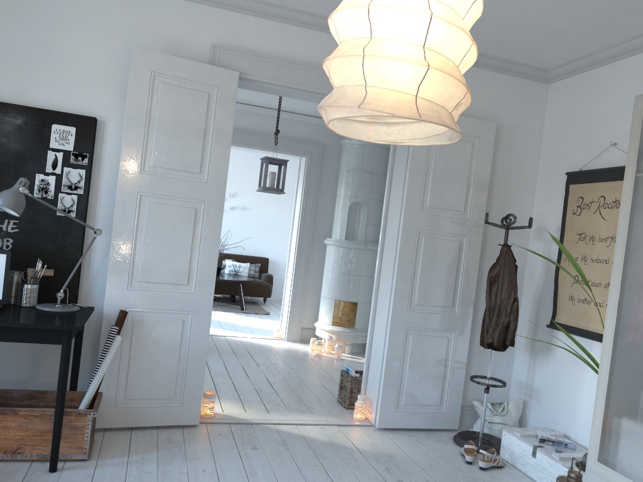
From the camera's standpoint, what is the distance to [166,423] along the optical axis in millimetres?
3579

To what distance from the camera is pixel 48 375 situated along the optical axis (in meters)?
3.46

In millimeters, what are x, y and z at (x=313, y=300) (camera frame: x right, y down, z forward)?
(-100, 626, 7097)

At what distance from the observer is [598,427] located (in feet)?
8.58

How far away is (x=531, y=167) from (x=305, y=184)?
316cm

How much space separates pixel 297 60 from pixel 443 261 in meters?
1.76

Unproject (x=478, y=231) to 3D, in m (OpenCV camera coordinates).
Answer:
(1.17, -0.15, 4.17)

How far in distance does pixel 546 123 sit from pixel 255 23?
235cm

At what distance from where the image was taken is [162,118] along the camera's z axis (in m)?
3.43

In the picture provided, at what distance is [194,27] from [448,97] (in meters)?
2.91

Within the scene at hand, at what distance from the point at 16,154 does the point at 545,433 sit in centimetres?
377

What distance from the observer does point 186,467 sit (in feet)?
10.0

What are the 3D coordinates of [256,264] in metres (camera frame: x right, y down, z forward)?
(-1.22, 0.25, 10.49)

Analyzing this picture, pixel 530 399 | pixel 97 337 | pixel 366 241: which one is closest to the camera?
pixel 97 337

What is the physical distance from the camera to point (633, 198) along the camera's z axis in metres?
5.38

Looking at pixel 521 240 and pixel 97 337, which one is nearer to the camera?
pixel 97 337

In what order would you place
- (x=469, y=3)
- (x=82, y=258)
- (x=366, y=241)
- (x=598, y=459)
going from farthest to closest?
(x=366, y=241), (x=598, y=459), (x=82, y=258), (x=469, y=3)

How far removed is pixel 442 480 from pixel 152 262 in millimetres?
2193

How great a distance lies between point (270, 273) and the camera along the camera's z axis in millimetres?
10379

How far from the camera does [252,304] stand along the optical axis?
395 inches

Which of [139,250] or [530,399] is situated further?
[530,399]

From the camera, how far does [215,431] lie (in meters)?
3.64

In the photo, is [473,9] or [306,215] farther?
[306,215]
